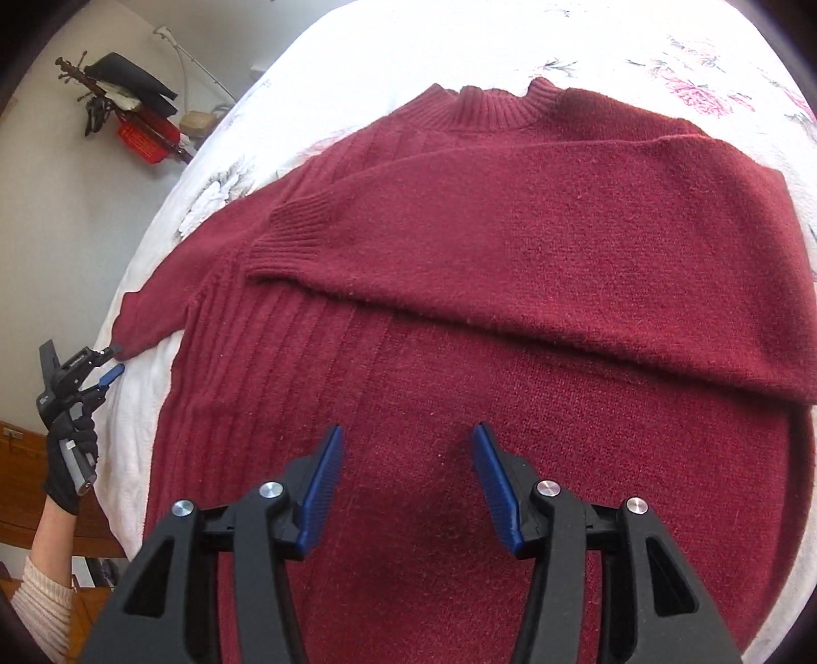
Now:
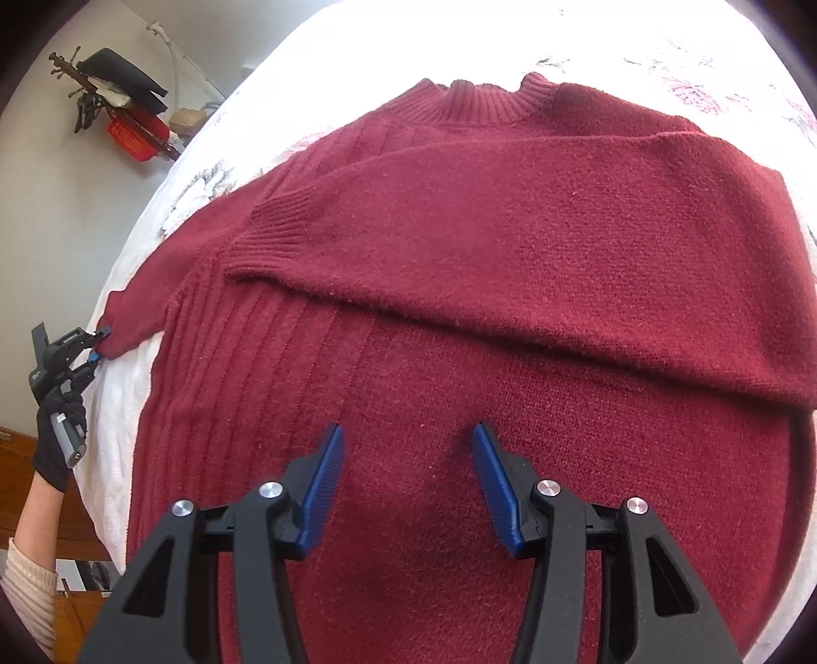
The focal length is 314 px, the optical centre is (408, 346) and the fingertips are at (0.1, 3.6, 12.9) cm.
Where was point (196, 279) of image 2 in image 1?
[216, 279]
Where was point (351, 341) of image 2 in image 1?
[369, 338]
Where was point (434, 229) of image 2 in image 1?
[447, 232]
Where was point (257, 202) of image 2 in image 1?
[275, 205]
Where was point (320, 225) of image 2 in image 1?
[338, 228]
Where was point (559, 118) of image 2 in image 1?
[565, 123]
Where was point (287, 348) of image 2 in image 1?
[308, 345]
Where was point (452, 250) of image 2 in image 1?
[463, 252]
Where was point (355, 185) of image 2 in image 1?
[370, 189]
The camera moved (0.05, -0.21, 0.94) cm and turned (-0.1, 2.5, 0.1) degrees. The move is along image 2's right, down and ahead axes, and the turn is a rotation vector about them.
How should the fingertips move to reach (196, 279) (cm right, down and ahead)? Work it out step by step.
In image 1: (216, 279)
Lens distortion: too large to triangulate
Estimated depth ~ 22.0 cm
Right of the camera ~ -18.3 cm
Down from the camera ~ -5.8 cm
From the fingertips = (right, down, depth) - fingertips = (-18.3, -5.8, 22.0) - (0.1, 3.6, 12.9) = (-18.4, -9.4, 9.1) cm
Between the fingers? no
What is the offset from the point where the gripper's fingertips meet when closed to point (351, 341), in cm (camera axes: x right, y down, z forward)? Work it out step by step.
In image 1: (369, 338)
Lens distortion: small
With the camera's turn undone = (369, 338) rotated by (0.1, -2.5, -0.1) degrees = (355, 337)
Disparity in x = 355 - 351 = 4 px, too small to triangulate
Estimated depth ~ 14.4 cm
Right of the camera = (x - centre x) * depth / focal length = (351 - 408) * 14.4 / 314 = -2.6 cm
Down from the camera = (y - centre y) * depth / focal length = (341 - 346) * 14.4 / 314 = -0.2 cm
From the fingertips = (right, down, depth) - fingertips = (-2.6, -0.2, 14.4) - (0.1, 3.6, 12.9) = (-2.7, -3.8, 1.5) cm
Between the fingers? no
